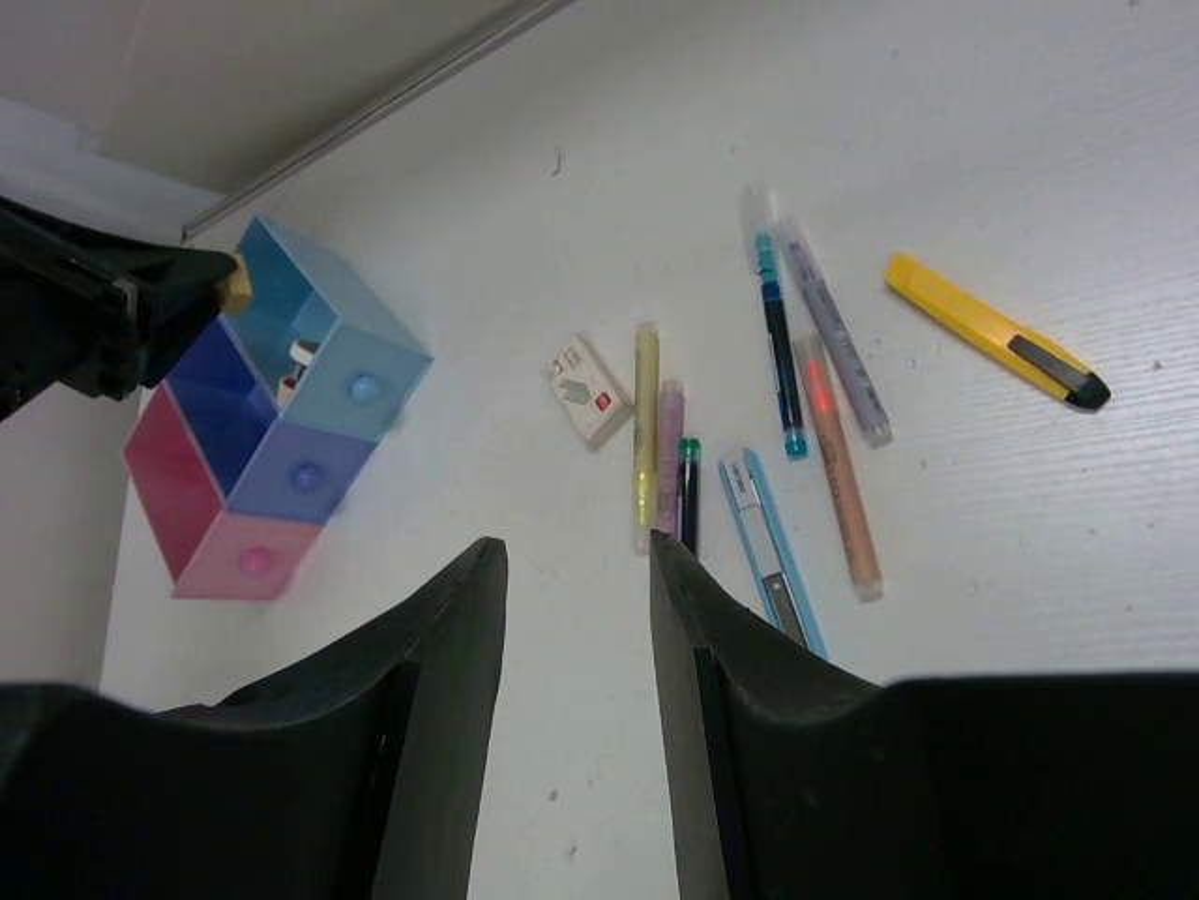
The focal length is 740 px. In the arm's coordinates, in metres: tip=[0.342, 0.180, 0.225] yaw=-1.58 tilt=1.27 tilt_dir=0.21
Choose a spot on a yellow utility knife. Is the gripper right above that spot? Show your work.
Yellow utility knife: pixel (1014, 345)
Going straight down, the gripper lands at: (870, 624)
Offset right in the picture ≈ 0.071 m
Offset up in the picture ≈ 0.101 m
Picture right, in the arm's axes = (cos(yaw), sin(yaw)) = (cos(-1.58), sin(-1.58)) = (-0.009, -1.000)
Picture up, in the arm's axes = (-sin(yaw), cos(yaw)) = (1.000, -0.009)
Move = offset right * picture right + offset up * picture up = 0.071 * (-0.009, -1.000) + 0.101 * (1.000, -0.009) = (0.100, -0.072) m
Goal = tip + move = (0.342, 0.180) + (0.100, -0.072) = (0.442, 0.108) m
Length of the move = sqrt(0.100^2 + (-0.072)^2) = 0.123 m
Lined up (within 0.02 m)? 0.123 >= 0.02, so no
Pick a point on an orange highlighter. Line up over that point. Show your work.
Orange highlighter: pixel (814, 370)
Going straight down, the gripper lands at: (870, 624)
Offset right in the picture ≈ -0.008 m
Offset up in the picture ≈ 0.111 m
Picture right, in the arm's axes = (cos(yaw), sin(yaw)) = (cos(-1.58), sin(-1.58)) = (-0.009, -1.000)
Picture up, in the arm's axes = (-sin(yaw), cos(yaw)) = (1.000, -0.009)
Move = offset right * picture right + offset up * picture up = -0.008 * (-0.009, -1.000) + 0.111 * (1.000, -0.009) = (0.111, 0.007) m
Goal = tip + move = (0.342, 0.180) + (0.111, 0.007) = (0.453, 0.187) m
Length of the move = sqrt(0.111^2 + 0.007^2) = 0.111 m
Lined up already (within 0.02 m)? 0.111 >= 0.02, so no
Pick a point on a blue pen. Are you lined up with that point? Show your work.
Blue pen: pixel (755, 205)
Going straight down, the gripper lands at: (870, 624)
Offset right in the picture ≈ -0.029 m
Offset up in the picture ≈ 0.209 m
Picture right, in the arm's axes = (cos(yaw), sin(yaw)) = (cos(-1.58), sin(-1.58)) = (-0.009, -1.000)
Picture up, in the arm's axes = (-sin(yaw), cos(yaw)) = (1.000, -0.009)
Move = offset right * picture right + offset up * picture up = -0.029 * (-0.009, -1.000) + 0.209 * (1.000, -0.009) = (0.209, 0.027) m
Goal = tip + move = (0.342, 0.180) + (0.209, 0.027) = (0.551, 0.207) m
Length of the move = sqrt(0.209^2 + 0.027^2) = 0.211 m
Lined up (within 0.02 m)? 0.211 >= 0.02, so no
